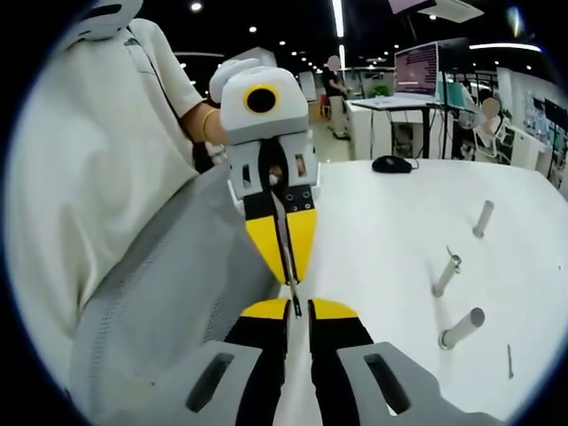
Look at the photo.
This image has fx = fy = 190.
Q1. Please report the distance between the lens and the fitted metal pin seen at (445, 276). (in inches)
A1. 5.8in

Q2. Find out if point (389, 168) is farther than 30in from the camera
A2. No

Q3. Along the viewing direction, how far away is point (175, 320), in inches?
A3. 6.2in

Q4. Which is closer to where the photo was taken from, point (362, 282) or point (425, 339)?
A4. Point (425, 339)

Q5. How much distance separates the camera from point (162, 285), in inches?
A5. 6.4in

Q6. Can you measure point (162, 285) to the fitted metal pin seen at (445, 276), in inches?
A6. 12.2in

